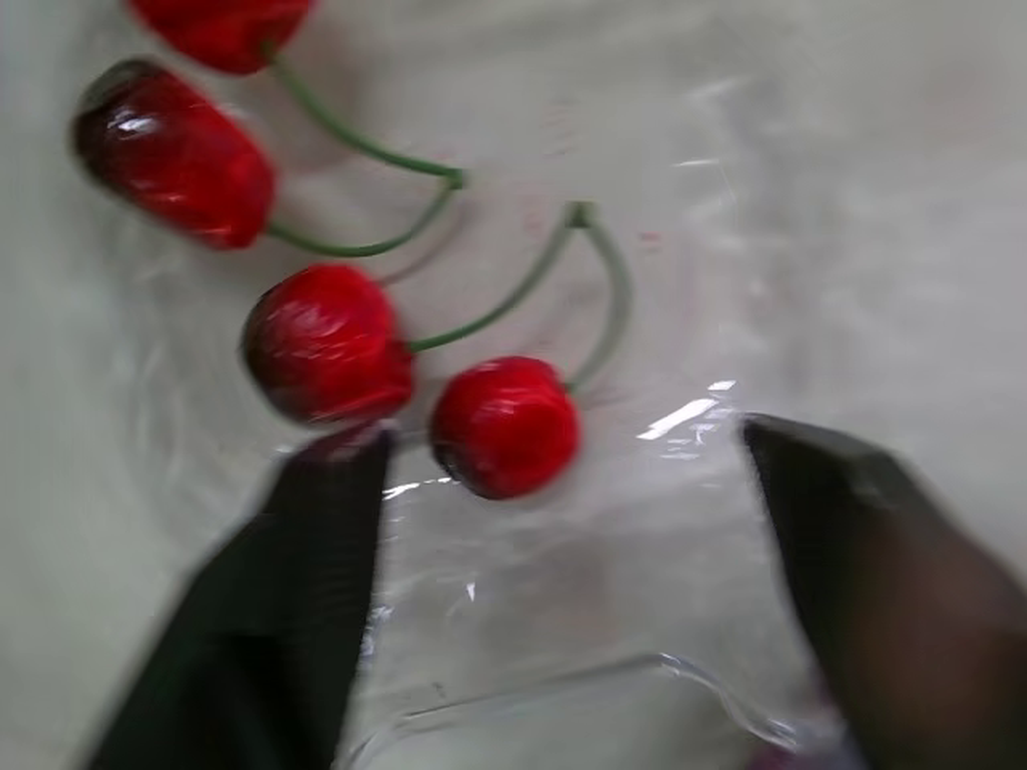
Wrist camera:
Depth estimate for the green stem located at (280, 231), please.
~13 cm
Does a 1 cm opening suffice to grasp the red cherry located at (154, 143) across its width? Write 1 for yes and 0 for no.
0
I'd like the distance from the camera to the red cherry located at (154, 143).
~11 cm
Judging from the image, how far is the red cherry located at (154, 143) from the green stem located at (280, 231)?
~3 cm
